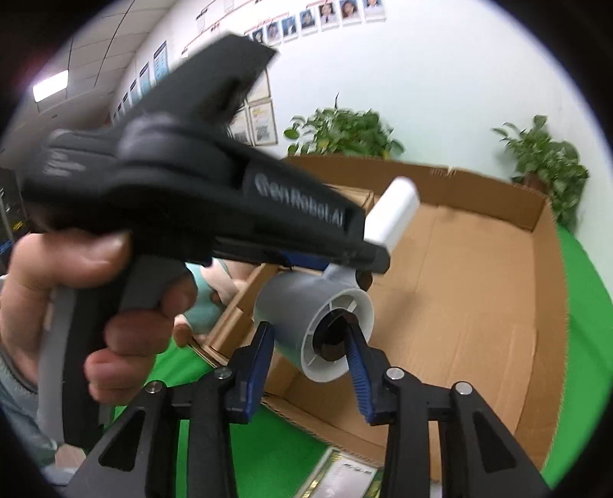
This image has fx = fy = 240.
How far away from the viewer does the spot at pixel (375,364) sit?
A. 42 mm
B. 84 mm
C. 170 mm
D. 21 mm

B. 84 mm

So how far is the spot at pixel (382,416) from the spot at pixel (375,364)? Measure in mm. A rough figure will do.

24 mm

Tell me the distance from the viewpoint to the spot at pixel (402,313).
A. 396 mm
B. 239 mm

B. 239 mm

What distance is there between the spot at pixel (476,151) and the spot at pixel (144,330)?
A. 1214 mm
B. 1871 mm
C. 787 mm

A. 1214 mm

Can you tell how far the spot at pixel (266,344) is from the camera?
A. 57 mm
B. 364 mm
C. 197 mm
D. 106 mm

D. 106 mm

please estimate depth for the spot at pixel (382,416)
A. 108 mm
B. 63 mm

B. 63 mm

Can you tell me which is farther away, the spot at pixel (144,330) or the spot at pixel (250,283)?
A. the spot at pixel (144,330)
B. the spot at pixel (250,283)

B. the spot at pixel (250,283)

